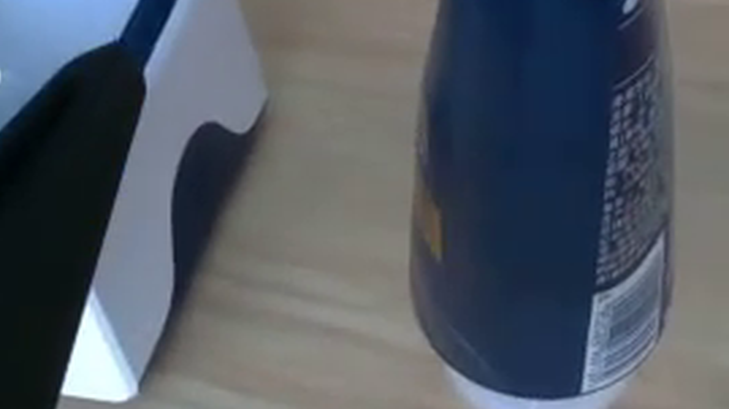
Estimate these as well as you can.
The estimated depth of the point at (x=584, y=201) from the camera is 133 millimeters.
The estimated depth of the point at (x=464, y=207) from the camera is 143 millimeters.
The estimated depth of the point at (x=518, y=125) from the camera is 123 millimeters.
